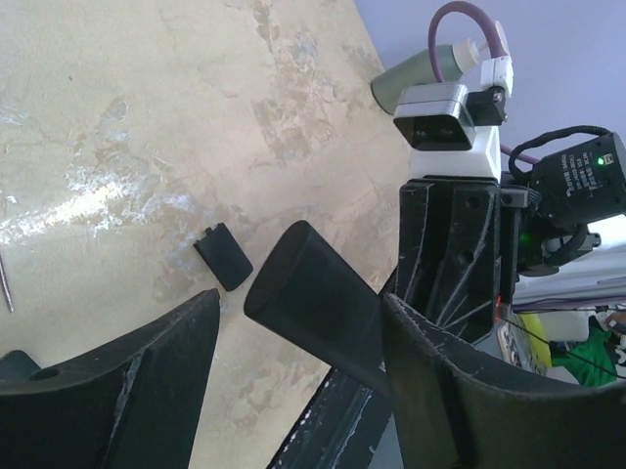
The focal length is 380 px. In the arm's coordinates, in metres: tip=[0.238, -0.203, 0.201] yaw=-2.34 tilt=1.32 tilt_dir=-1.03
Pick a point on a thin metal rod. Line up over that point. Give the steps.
Thin metal rod: at (3, 273)
Where the gripper would land: (298, 300)
Error right in the picture: about -0.075 m
Error up in the picture: about 0.033 m
Picture right, in the arm's axes = (cos(yaw), sin(yaw)) = (cos(-2.34), sin(-2.34)) = (-0.696, -0.718)
Picture up, in the arm's axes = (-sin(yaw), cos(yaw)) = (0.718, -0.696)
Move = error right * picture right + error up * picture up = -0.075 * (-0.696, -0.718) + 0.033 * (0.718, -0.696) = (0.076, 0.031) m
Goal = tip + move = (0.238, -0.203) + (0.076, 0.031) = (0.314, -0.172) m
Length of the move = sqrt(0.076^2 + 0.031^2) = 0.082 m
Already lined up (within 0.02 m)? 0.082 >= 0.02, so no
